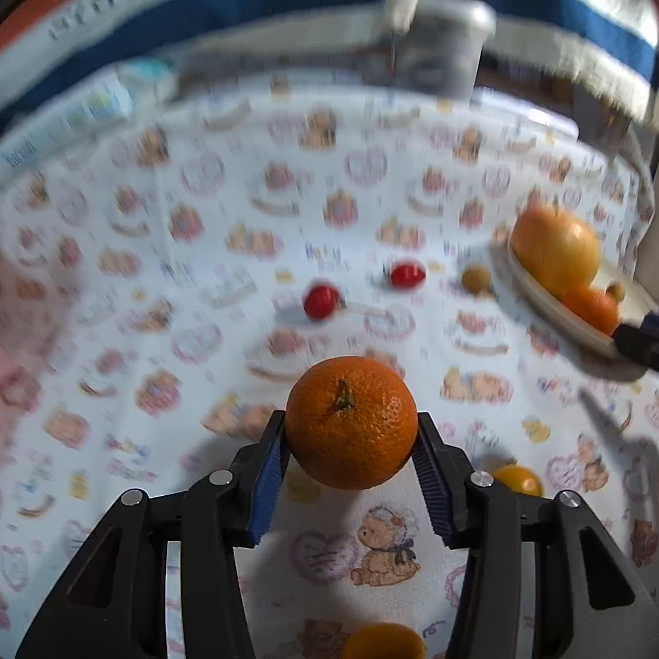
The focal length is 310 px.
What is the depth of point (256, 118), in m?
0.18
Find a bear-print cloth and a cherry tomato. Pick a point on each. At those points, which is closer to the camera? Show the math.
Bear-print cloth: pixel (181, 236), depth ≈ 22.6 cm
Cherry tomato: pixel (322, 300), depth ≈ 19.6 cm
Depths: 19.6 < 22.6
Answer: cherry tomato
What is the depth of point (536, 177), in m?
0.25
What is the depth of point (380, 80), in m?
0.25
